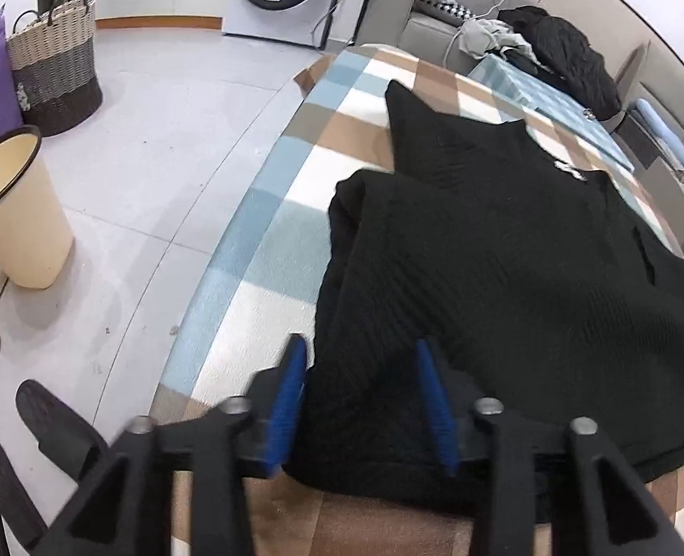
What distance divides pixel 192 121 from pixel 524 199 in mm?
1212

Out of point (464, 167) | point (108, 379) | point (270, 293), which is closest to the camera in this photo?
point (270, 293)

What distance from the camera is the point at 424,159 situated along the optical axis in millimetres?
253

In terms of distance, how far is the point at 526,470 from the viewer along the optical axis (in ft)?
0.165

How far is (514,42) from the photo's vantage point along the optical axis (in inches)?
45.14

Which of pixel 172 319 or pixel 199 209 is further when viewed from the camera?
pixel 199 209

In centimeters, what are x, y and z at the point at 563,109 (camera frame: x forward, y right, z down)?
(102.5, 93.0, -70.3)

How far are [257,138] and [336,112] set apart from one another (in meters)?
0.883

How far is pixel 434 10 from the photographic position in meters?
1.264

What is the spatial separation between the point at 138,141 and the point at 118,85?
24.44 inches

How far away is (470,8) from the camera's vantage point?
59.36 inches

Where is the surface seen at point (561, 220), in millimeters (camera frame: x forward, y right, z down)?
(267, 213, -54)

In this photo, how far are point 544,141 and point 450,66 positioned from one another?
1277 mm

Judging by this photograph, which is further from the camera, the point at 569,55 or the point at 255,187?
the point at 569,55

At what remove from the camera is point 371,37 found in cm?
141.0

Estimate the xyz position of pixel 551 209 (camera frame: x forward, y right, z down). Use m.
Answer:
(0.270, 0.204, -0.065)

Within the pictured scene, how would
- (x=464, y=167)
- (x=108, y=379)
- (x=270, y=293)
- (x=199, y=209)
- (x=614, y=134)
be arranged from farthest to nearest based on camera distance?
1. (x=614, y=134)
2. (x=199, y=209)
3. (x=108, y=379)
4. (x=464, y=167)
5. (x=270, y=293)

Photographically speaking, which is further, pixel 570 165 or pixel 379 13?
pixel 379 13

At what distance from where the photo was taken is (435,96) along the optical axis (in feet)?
1.313

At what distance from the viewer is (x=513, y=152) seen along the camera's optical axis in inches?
12.59

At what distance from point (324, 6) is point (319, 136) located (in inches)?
70.20

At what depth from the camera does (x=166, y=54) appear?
1.379m

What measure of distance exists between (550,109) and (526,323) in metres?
1.197
